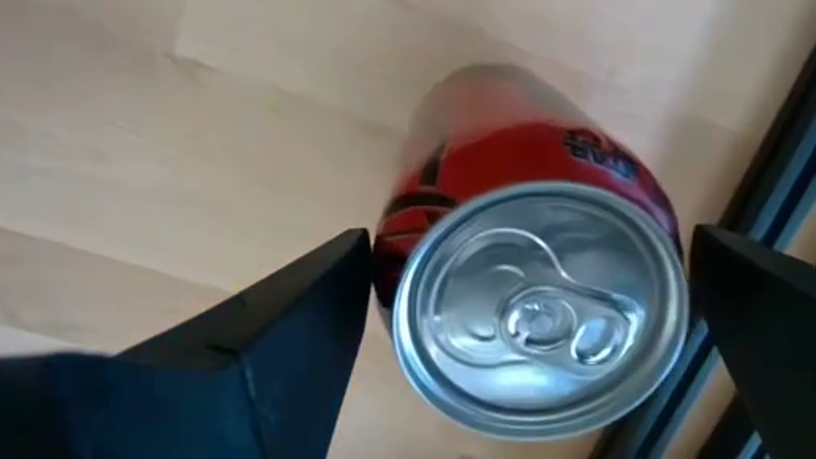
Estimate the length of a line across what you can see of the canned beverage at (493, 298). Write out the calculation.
Physical size ≈ 6.1 cm
Edges: (416, 390), (621, 146)
Size in the image = √((621 − 416)² + (390 − 146)²) = 319 px
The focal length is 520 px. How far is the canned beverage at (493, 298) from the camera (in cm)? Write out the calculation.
Distance = focal length × physical size / size in the image = 520 × 6.1 / 319 = 9.9 cm
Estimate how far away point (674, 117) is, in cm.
20.7
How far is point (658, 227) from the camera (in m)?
0.094
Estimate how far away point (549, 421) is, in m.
0.101
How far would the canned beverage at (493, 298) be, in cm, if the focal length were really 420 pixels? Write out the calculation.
Distance = focal length × physical size / size in the image = 420 × 6.1 / 319 = 8.0 cm
